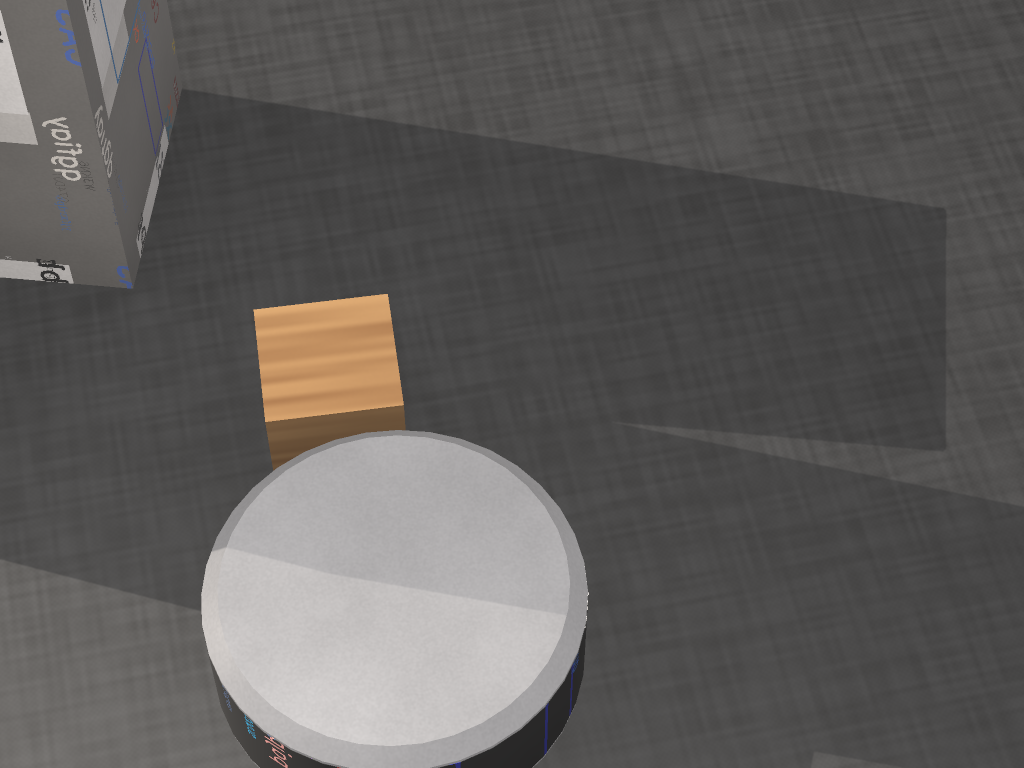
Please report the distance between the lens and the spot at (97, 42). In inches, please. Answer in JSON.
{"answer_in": 20.9}
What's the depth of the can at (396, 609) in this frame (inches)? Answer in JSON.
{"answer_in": 19.7}
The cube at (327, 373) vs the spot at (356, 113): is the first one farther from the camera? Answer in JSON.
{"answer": false}
